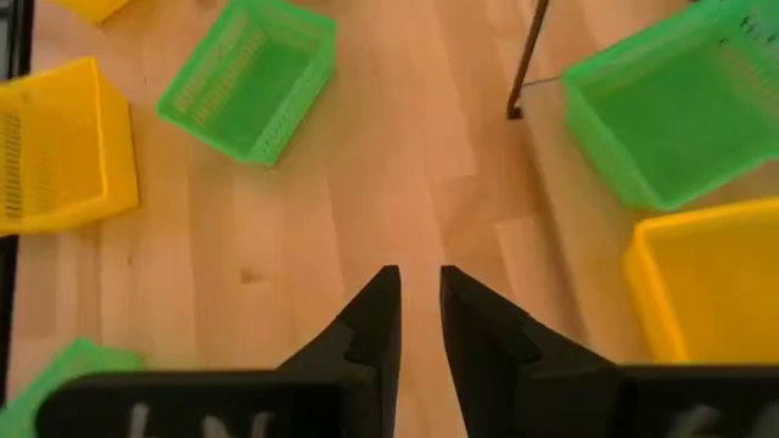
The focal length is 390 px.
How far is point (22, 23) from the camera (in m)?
0.463
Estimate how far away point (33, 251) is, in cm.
38.9
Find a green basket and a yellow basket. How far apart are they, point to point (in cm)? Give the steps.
Green basket: at (239, 96), depth ~ 40.5 cm
Yellow basket: at (68, 184), depth ~ 40.2 cm
Gap in the image plane ~ 19.9 cm
Depth gap = 40.5 - 40.2 = 0.3 cm
Straight-line distance = sqrt(gap in the image plane**2 + depth gap**2) = sqrt(19.9**2 + 0.3**2) = 19.9 cm
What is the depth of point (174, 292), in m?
0.362
